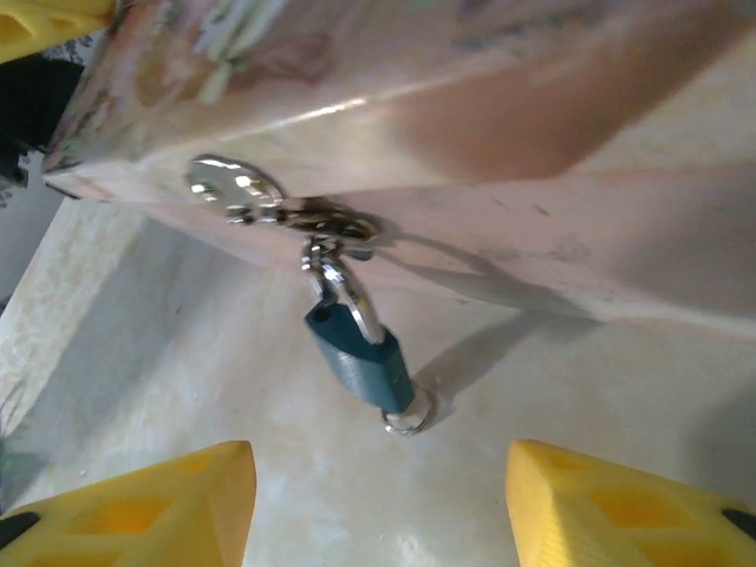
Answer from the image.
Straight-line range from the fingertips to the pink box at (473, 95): 7.5 cm.
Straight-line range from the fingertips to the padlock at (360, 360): 2.1 cm.
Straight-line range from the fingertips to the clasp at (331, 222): 4.9 cm.
